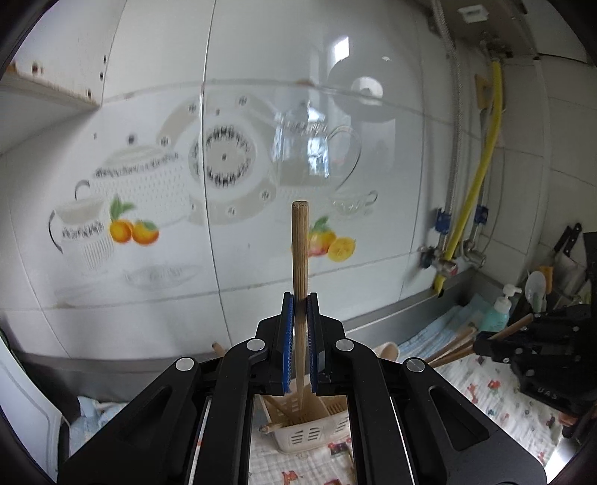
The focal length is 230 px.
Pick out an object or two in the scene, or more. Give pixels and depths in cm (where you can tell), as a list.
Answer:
- wooden handle (511,329)
- wooden chopstick (299,261): 10.7 cm

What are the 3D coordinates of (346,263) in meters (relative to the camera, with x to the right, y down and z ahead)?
(0.067, 0.034, 0.343)

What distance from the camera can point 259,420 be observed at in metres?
0.29

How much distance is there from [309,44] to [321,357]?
31.4 centimetres

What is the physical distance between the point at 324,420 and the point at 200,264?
0.761 feet

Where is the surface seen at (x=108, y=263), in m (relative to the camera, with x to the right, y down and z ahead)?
(-0.236, 0.028, 0.208)

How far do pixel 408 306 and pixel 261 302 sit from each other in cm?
30.0

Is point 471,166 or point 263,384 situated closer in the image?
point 263,384

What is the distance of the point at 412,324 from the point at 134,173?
566 mm

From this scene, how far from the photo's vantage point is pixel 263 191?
0.847 feet

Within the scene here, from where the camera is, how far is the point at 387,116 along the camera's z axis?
0.921ft

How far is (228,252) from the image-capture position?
0.877 feet

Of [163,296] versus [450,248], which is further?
[450,248]

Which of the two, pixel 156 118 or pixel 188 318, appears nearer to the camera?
pixel 156 118

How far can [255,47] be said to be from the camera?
0.619ft

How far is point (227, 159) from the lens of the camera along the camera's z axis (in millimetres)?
229

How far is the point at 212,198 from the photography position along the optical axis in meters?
0.24

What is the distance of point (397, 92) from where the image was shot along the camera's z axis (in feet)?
0.90
